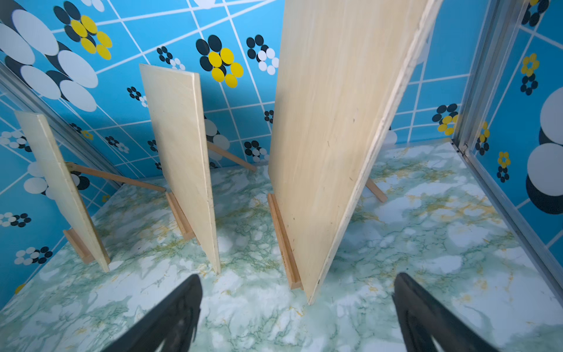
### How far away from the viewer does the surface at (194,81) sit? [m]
That's 0.22 m.

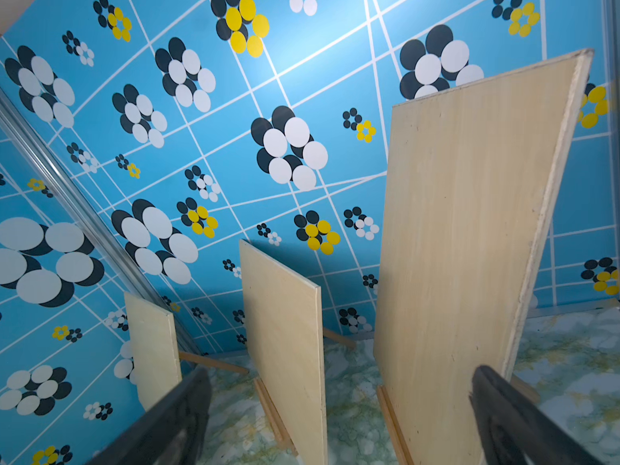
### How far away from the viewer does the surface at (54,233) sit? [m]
That's 0.77 m.

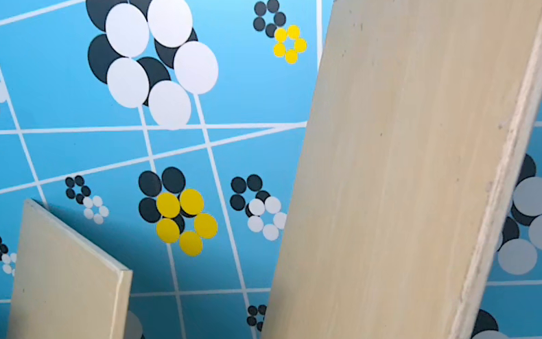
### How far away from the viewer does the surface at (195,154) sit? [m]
That's 0.57 m.

